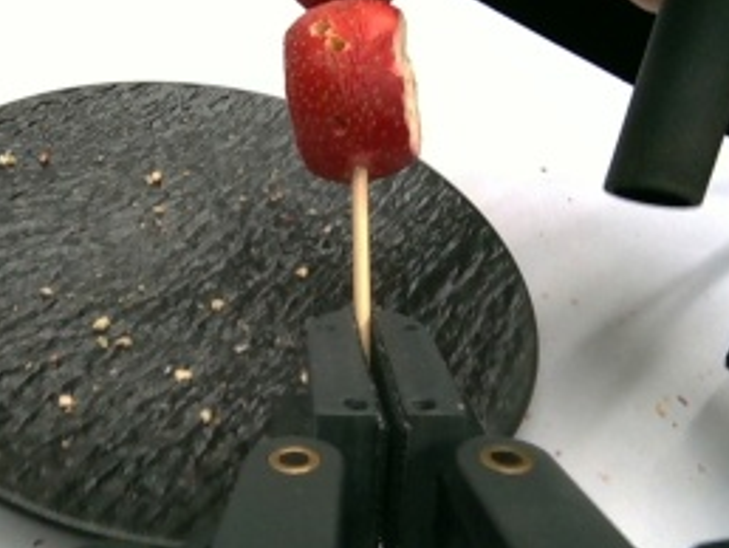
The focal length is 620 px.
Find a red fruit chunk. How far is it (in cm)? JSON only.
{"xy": [348, 72], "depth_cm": 9.7}
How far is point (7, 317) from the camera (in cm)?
16.9
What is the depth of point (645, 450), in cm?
20.3
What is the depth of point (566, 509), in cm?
6.2
